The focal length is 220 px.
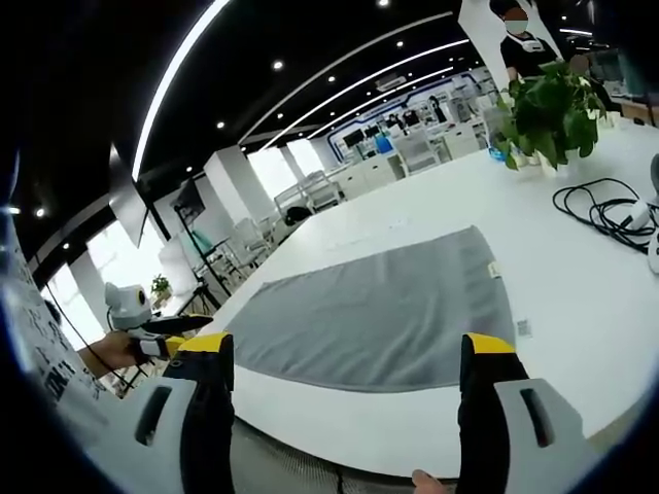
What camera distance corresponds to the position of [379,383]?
0.23 m

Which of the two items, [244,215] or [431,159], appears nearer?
[431,159]

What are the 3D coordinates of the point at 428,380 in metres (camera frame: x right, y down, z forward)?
(0.104, 0.165, 0.205)

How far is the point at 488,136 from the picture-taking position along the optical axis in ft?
6.39

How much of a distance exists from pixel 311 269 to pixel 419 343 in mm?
469

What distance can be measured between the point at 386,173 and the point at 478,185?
235.0cm

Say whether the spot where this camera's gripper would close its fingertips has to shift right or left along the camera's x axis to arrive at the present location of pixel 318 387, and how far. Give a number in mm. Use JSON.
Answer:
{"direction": "left", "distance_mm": 45}

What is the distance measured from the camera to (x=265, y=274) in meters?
0.88

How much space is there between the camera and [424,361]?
0.759 feet

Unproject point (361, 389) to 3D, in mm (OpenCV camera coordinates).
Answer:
(27, 195, 238)

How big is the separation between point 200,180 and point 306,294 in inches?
218.31

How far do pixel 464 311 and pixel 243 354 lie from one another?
0.47m

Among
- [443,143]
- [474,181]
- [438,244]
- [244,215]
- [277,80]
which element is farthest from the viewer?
[244,215]

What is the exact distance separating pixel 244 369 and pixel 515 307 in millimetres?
502

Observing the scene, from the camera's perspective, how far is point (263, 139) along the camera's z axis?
17.087 feet

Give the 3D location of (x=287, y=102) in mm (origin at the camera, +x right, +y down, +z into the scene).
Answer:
(-1220, -3169, 4169)

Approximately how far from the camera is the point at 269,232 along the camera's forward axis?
12.846ft

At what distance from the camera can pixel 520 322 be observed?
190 mm

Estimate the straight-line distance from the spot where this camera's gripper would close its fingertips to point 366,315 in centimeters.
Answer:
25.5

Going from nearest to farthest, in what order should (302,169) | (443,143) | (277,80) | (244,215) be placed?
1. (443,143)
2. (277,80)
3. (244,215)
4. (302,169)

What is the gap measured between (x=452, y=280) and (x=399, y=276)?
0.12m

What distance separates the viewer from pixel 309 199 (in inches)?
125.79

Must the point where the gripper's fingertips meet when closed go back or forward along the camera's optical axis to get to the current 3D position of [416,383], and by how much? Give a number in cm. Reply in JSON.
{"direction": "forward", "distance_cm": 8.2}

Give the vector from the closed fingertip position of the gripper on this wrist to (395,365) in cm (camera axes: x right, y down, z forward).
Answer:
(6.1, 11.0, 12.0)

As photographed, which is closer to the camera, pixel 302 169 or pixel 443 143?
pixel 443 143

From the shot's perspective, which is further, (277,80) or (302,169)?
(302,169)

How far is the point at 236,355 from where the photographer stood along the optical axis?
433 mm
